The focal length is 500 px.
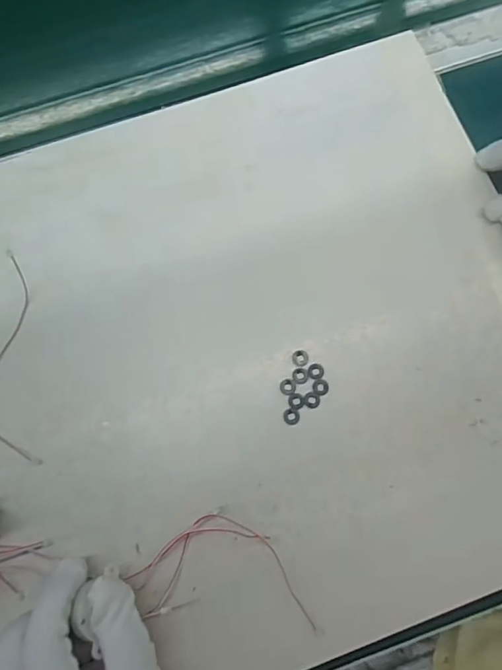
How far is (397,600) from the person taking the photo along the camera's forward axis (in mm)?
298

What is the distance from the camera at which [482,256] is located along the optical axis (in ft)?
1.141

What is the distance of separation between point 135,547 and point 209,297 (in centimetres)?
16.3

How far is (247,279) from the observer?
343 mm

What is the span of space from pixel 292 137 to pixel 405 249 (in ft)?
0.383

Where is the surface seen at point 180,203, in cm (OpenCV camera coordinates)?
(-4.9, -9.1, 35.0)

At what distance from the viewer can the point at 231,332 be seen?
334 millimetres

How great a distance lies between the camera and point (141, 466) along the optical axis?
0.315 metres

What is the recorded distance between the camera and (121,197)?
0.346 metres

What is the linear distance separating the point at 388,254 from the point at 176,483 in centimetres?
21.2

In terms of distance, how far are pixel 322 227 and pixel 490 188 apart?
12.2cm

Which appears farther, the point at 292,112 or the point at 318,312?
the point at 292,112

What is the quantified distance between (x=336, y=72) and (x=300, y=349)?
22.0 cm

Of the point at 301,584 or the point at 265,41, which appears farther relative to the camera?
the point at 265,41

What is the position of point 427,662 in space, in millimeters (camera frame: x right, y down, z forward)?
(105, 195, 299)

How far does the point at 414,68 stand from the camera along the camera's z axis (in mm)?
383

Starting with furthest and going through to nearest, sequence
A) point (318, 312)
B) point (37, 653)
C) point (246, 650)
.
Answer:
point (318, 312)
point (246, 650)
point (37, 653)

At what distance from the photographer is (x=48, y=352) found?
32.6cm

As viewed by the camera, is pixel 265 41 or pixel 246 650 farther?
pixel 265 41

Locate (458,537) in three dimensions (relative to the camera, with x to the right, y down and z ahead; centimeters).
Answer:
(12.7, 12.3, 30.6)

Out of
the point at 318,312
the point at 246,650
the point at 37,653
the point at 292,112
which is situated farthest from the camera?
the point at 292,112

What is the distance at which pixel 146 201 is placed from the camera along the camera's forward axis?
34.8cm

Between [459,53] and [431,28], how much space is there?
30 millimetres
